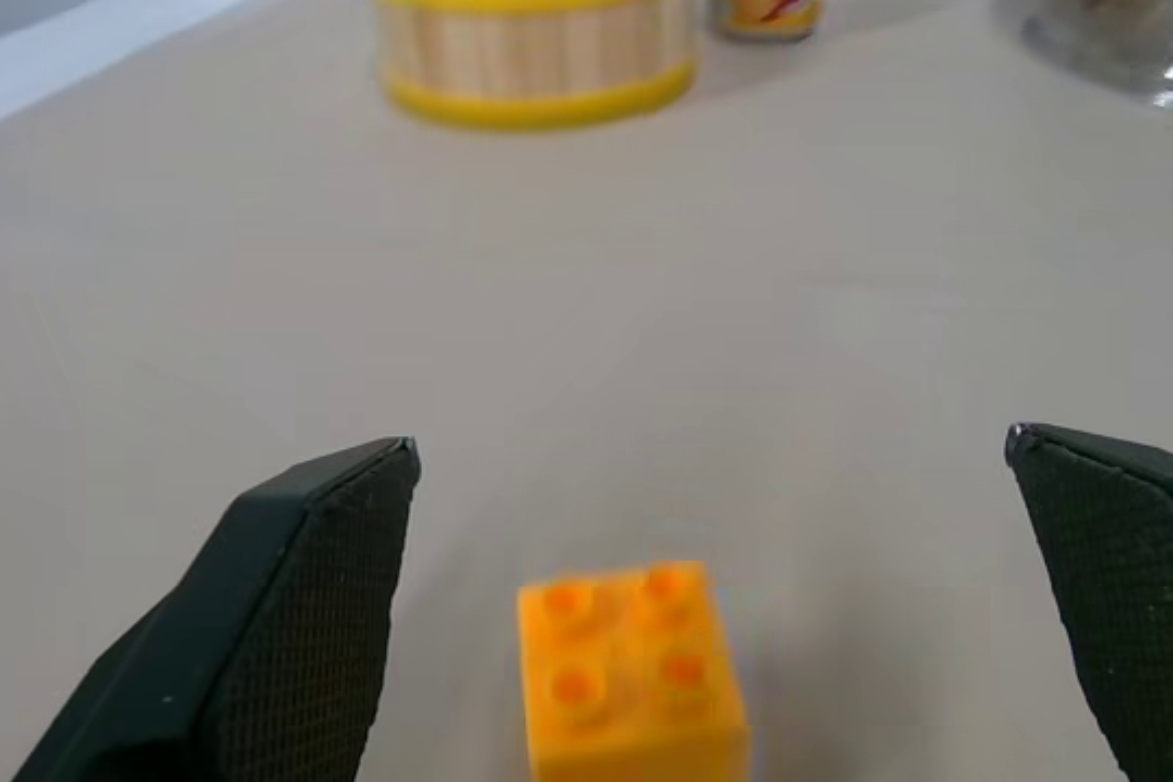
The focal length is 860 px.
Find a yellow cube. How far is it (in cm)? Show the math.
Location: (633, 711)
Opposite edges: (525, 732), (739, 694)
Span in the image = sqrt((739 - 525)**2 + (732 - 694)**2) = 217 px
Real span ~ 3.2 cm
Distance = focal length * real span / span in the image = 860 * 3.2 / 217 = 12.7 cm
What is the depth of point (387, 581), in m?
0.09
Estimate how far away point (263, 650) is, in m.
0.06
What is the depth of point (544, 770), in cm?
12.4
